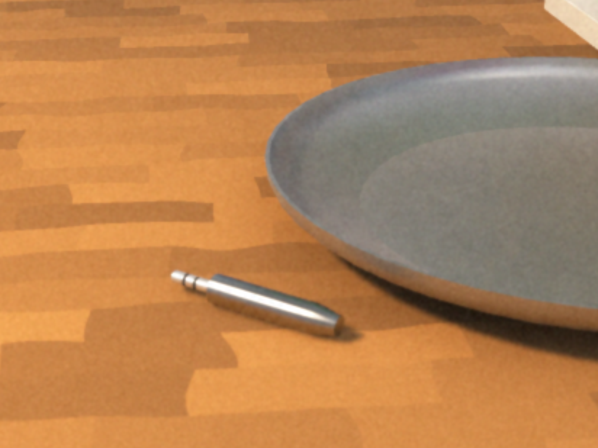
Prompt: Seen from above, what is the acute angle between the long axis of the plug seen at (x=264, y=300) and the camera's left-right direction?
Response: Around 32°

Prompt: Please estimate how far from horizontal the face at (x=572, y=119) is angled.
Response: Around 14°

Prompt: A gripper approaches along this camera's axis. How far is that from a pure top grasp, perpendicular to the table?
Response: Around 66°

